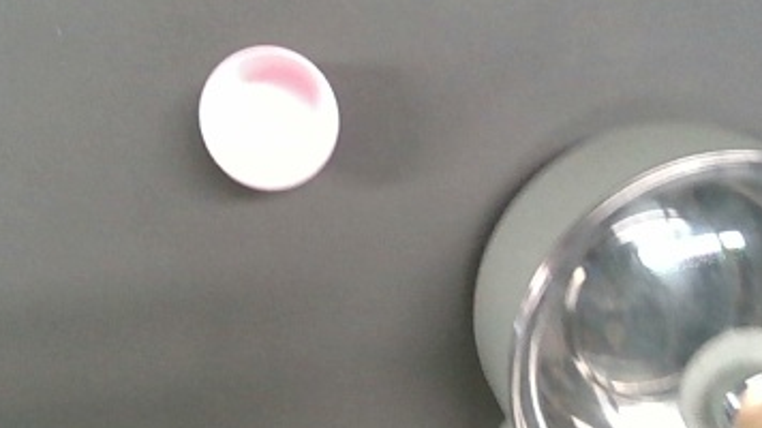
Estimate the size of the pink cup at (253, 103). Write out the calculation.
Physical size ≈ 8.8 cm
Edges: (217, 67), (320, 170)
Size in the image = √((320 − 217)² + (170 − 67)²) = 146 px
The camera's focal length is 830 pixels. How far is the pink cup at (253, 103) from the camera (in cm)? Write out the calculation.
Depth = focal length × physical size ÷ size in the image = 830 × 8.8 ÷ 146 = 50.0 cm
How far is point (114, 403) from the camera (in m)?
0.587
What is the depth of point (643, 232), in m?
0.490
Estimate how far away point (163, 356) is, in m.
0.580
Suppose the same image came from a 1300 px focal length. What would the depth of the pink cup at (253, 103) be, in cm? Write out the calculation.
Depth = focal length × physical size ÷ size in the image = 1300 × 8.8 ÷ 146 = 78.4 cm
